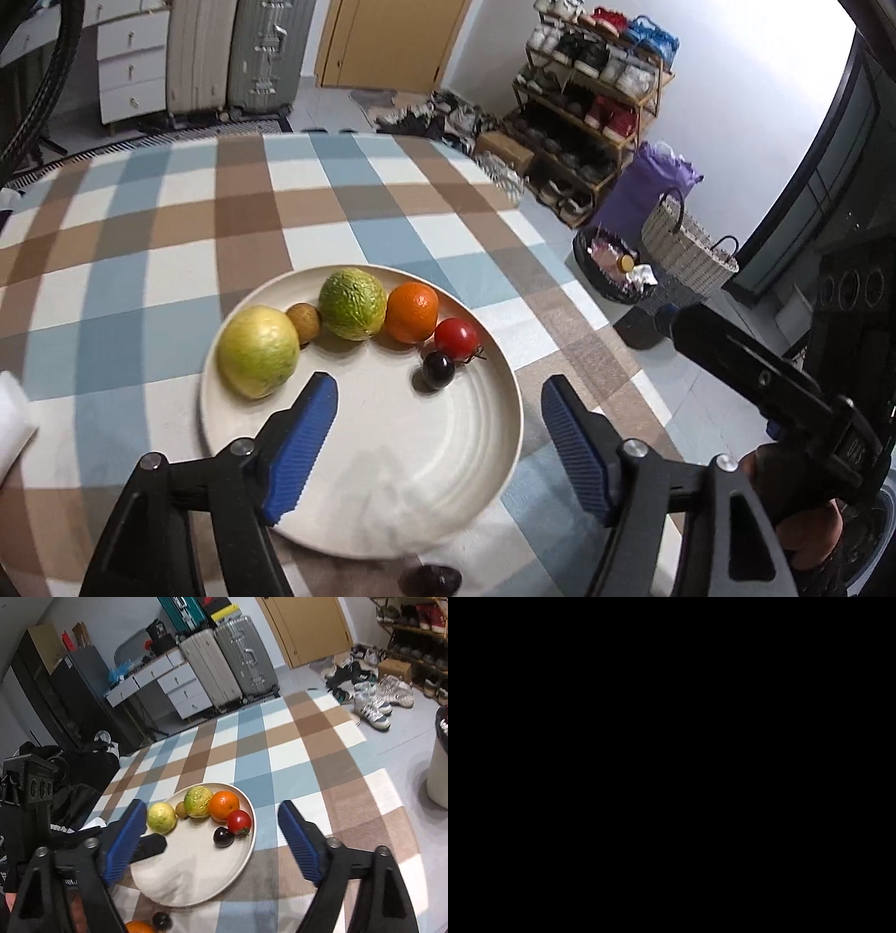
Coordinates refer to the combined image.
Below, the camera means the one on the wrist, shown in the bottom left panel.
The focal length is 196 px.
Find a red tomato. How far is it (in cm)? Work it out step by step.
Position in the image: (239, 820)
Edges: (226, 823), (252, 823)
Size in pixels = 252 − 226 = 26 px
Real size ≈ 3.1 cm
Depth = focal length × real size / size in pixels = 196 × 3.1 / 26 = 23.4 cm
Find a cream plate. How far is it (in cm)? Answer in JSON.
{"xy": [203, 875], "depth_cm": 20.9}
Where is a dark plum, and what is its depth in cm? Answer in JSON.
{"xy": [224, 836], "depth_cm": 22.2}
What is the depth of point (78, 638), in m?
1.805
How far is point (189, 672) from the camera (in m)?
1.648
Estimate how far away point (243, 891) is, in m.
0.174
